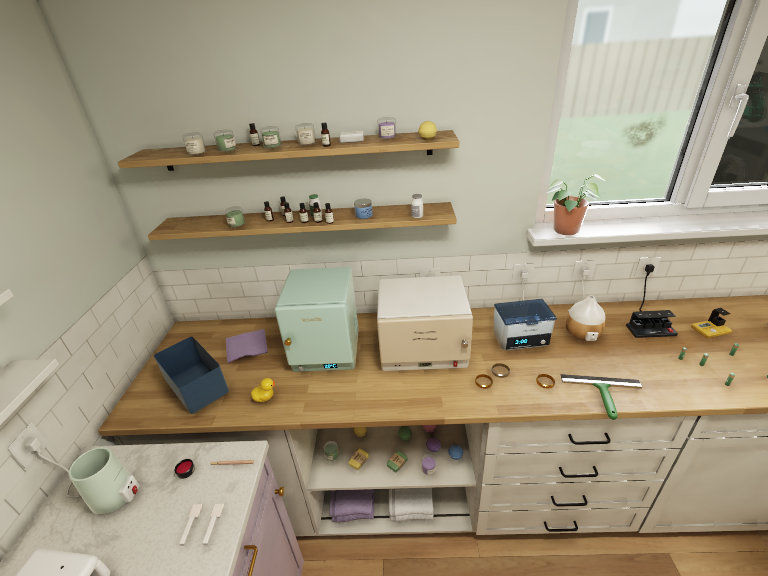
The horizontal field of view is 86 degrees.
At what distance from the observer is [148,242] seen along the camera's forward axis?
65.06 inches

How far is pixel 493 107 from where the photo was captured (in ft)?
4.491

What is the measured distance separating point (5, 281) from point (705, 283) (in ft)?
8.060

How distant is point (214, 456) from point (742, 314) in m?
2.059

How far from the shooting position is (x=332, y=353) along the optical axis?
57.37 inches

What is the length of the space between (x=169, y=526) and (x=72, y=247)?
0.905 m

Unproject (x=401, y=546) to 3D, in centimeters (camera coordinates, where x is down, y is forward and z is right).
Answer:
(114.1, 180.2, 7.7)

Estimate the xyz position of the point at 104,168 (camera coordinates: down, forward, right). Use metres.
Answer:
(-0.431, 1.471, -1.007)

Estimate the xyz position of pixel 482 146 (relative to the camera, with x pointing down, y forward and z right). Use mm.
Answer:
(-498, 1438, 347)

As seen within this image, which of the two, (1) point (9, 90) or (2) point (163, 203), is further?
(2) point (163, 203)

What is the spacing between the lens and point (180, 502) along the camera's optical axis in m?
1.132

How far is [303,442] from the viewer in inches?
62.61

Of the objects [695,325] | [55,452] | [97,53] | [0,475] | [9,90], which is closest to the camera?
[0,475]

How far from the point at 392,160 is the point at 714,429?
1.426 metres

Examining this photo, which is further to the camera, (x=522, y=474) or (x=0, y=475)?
(x=522, y=474)

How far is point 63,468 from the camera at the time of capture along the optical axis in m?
1.192

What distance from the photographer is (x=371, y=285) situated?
175.3cm

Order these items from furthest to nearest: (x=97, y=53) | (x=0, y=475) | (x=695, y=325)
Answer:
(x=695, y=325), (x=97, y=53), (x=0, y=475)

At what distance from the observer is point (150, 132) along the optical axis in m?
1.421

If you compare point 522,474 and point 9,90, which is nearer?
point 9,90

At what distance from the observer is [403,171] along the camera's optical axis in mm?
1488

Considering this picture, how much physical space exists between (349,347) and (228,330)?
0.653 meters

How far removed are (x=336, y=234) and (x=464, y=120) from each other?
0.631 meters
